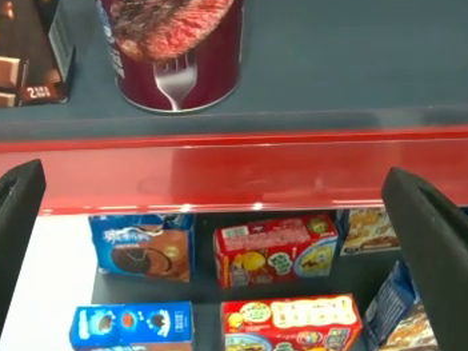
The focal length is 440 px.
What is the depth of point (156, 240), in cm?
56.1
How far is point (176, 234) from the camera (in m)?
0.546
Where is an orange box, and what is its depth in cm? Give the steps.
Pixel: (280, 330)
Edges: (225, 332), (361, 325)
Span in the image = sqrt((361 - 225)^2 + (332 - 325)^2) = 136 px
Actual span: about 14.8 cm
Distance = focal length * actual span / span in the image = 440 * 14.8 / 136 = 47.9 cm
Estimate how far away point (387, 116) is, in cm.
20.6
